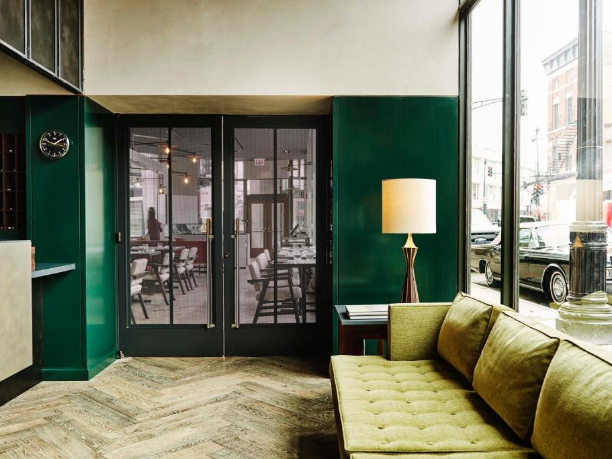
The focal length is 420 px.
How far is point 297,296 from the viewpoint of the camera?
405 centimetres

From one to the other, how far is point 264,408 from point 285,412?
16 cm

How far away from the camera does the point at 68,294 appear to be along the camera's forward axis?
141 inches

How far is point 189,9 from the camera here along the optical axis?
3.49 metres

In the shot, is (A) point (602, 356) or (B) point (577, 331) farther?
(B) point (577, 331)

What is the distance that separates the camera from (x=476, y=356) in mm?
2047

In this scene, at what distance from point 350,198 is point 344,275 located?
65 cm

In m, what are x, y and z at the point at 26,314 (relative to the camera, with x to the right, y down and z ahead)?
(-2.02, 0.62, 3.07)

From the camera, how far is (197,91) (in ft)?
11.4

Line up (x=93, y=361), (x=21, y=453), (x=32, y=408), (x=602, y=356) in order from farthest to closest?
(x=93, y=361)
(x=32, y=408)
(x=21, y=453)
(x=602, y=356)

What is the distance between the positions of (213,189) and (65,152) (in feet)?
4.10

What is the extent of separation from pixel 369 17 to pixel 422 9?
445 mm

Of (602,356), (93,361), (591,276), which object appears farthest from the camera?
(93,361)

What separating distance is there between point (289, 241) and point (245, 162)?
87cm

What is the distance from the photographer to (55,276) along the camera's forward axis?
3545 millimetres

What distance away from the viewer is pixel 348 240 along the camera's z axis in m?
3.52

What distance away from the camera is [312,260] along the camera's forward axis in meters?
4.07

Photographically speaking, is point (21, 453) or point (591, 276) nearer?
point (591, 276)

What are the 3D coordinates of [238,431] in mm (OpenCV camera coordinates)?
(-428, 1277, 2646)

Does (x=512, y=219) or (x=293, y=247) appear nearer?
(x=512, y=219)

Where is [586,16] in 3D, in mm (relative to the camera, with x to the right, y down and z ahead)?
(1264, -958, 1841)

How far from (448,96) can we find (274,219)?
1.91 m

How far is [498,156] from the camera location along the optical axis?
2800mm
